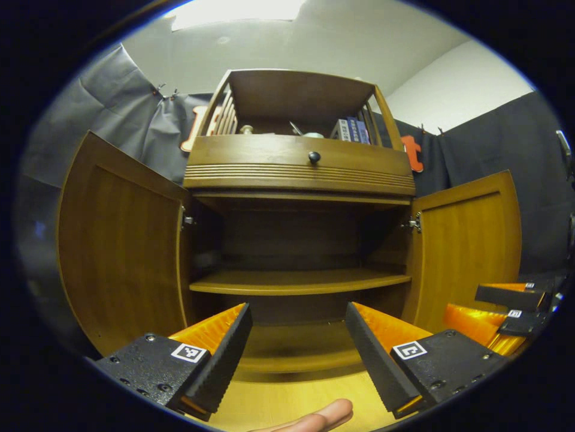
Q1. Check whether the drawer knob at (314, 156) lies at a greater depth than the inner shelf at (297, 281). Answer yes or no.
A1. No

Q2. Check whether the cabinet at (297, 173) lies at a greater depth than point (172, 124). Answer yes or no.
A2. No

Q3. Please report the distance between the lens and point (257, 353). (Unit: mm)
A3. Around 440 mm

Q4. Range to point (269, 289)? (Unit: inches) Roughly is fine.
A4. Around 14 in

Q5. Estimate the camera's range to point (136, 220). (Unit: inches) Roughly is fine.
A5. Around 8 in

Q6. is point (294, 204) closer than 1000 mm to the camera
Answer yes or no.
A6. Yes

